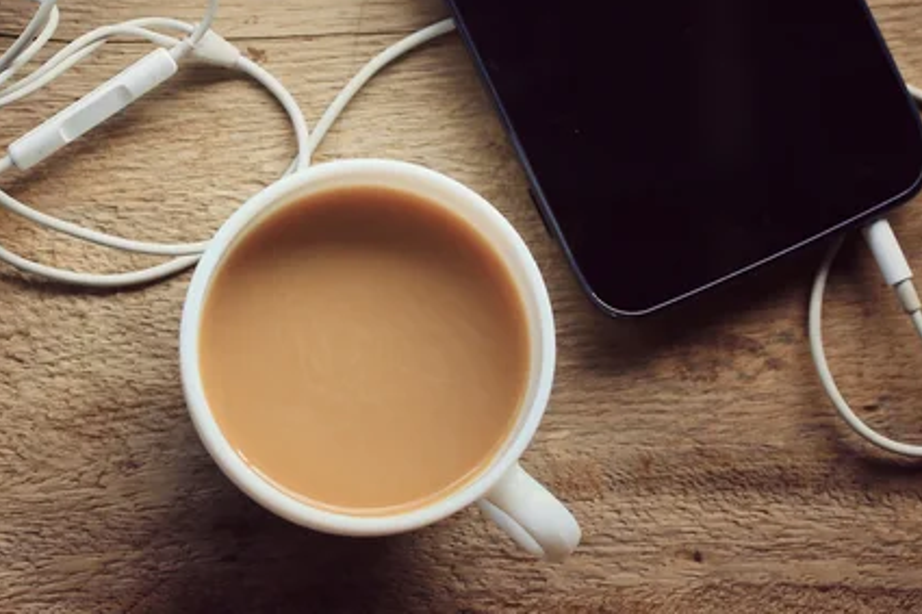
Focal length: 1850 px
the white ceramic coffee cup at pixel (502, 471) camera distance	32 cm
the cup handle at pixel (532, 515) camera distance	33 cm
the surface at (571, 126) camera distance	36 cm
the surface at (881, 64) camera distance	37 cm
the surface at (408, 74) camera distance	38 cm
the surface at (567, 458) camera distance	37 cm
